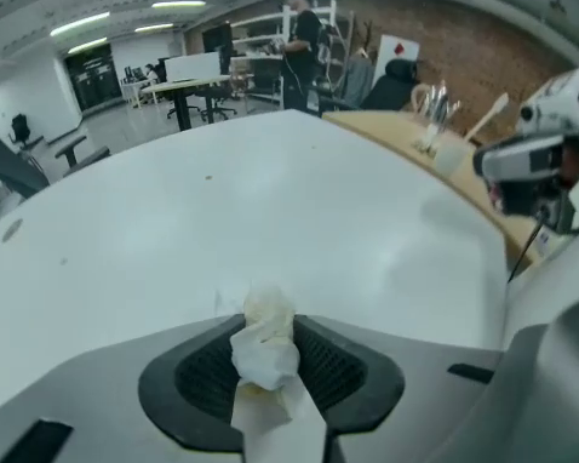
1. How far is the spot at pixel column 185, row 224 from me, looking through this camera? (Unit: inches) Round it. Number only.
6
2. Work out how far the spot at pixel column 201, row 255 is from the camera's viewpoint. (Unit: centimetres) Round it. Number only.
14
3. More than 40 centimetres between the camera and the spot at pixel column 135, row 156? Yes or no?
no
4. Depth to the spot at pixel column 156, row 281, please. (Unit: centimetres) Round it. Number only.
12
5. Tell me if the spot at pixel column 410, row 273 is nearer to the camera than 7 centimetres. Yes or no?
no
